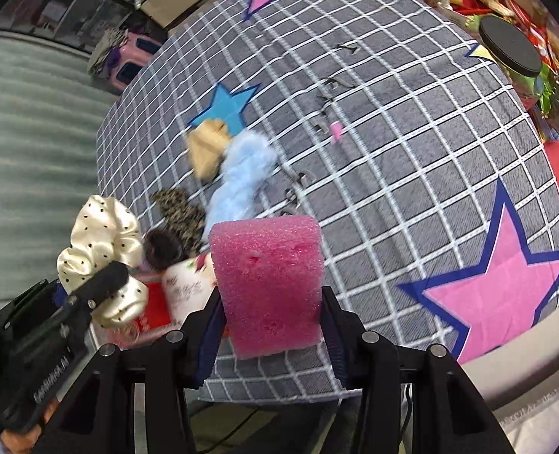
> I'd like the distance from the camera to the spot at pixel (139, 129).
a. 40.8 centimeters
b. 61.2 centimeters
a
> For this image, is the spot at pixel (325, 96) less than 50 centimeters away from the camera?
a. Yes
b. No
a
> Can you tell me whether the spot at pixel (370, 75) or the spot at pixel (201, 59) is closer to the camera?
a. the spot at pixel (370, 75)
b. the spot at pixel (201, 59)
a
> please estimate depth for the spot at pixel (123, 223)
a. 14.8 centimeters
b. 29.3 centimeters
a
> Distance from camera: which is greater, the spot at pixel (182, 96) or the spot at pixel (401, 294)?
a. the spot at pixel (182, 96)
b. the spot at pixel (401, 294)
a
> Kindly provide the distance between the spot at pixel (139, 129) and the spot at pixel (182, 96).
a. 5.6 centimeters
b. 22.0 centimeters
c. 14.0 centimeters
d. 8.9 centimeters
c
